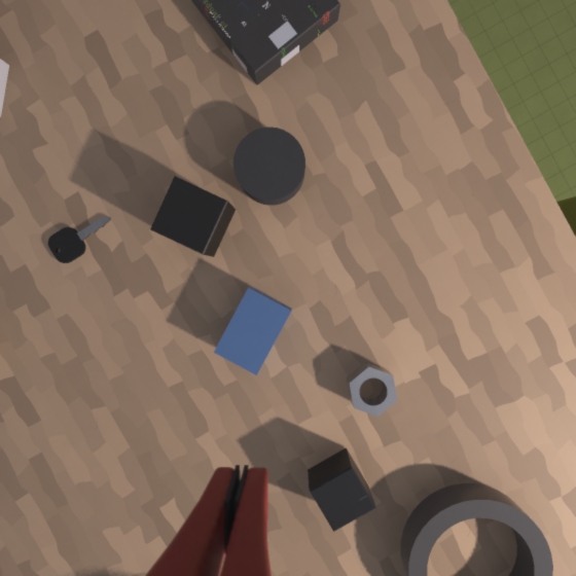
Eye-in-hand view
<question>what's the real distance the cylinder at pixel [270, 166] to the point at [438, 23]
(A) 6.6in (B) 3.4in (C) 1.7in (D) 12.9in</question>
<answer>(A) 6.6in</answer>
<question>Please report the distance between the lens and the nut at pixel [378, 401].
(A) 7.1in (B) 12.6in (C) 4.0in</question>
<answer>(B) 12.6in</answer>
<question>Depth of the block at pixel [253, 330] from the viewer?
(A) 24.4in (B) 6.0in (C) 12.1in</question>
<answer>(C) 12.1in</answer>
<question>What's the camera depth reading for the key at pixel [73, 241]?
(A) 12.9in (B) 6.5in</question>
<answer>(A) 12.9in</answer>
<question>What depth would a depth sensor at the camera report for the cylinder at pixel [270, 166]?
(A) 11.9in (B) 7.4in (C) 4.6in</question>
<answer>(A) 11.9in</answer>
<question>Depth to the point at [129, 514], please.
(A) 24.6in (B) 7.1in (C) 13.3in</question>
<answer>(C) 13.3in</answer>
